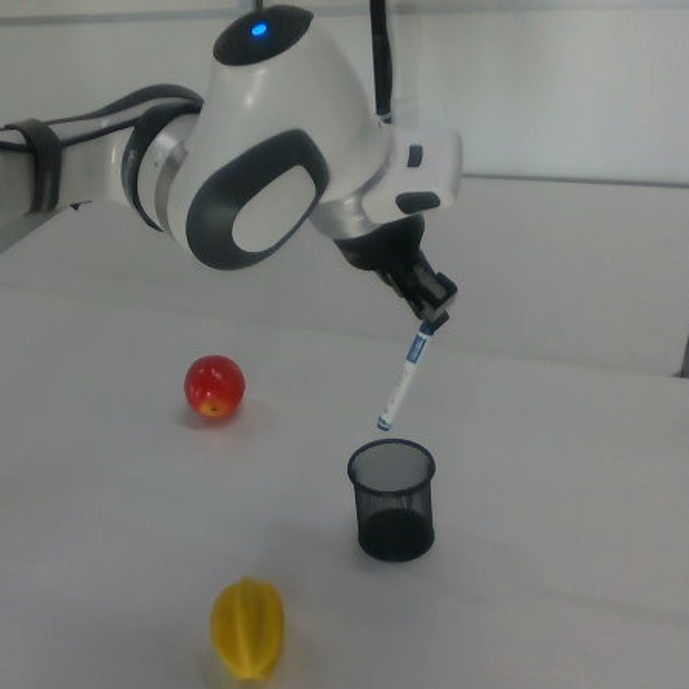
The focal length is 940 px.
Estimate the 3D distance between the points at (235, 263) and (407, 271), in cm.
18.2
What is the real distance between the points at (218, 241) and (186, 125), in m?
0.091
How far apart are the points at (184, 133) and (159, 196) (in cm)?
4.8
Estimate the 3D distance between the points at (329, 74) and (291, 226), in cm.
10.4
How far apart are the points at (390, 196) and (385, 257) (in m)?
0.075
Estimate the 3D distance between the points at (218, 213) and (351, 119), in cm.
11.8
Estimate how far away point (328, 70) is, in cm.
62.7
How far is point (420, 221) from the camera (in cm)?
77.2
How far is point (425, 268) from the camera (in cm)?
78.5
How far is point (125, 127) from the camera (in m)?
0.693
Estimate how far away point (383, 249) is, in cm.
75.7
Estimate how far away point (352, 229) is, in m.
0.727
